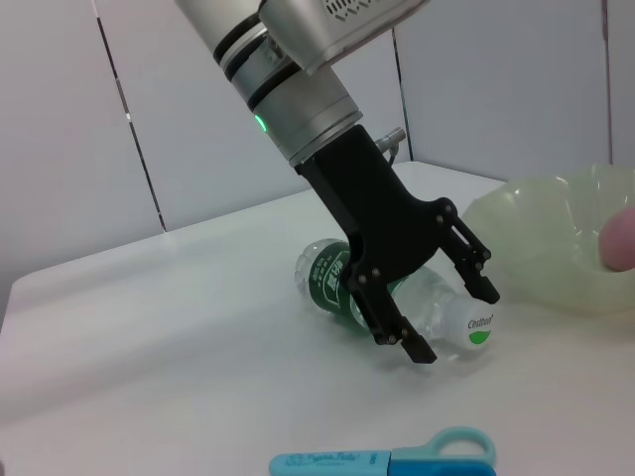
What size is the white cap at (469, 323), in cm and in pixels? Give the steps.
Real span ≈ 3.1 cm
Edges: (444, 315), (491, 331)
Apparent span = √((491 − 444)² + (331 − 315)²) = 50 px
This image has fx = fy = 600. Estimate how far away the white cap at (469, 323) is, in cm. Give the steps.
Depth = focal length × real span / apparent span = 600 × 3.1 / 50 = 37.2 cm
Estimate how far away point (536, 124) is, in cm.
67.6
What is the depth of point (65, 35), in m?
0.744
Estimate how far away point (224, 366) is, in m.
0.463
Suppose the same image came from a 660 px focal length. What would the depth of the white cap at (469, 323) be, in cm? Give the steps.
Depth = focal length × real span / apparent span = 660 × 3.1 / 50 = 40.9 cm
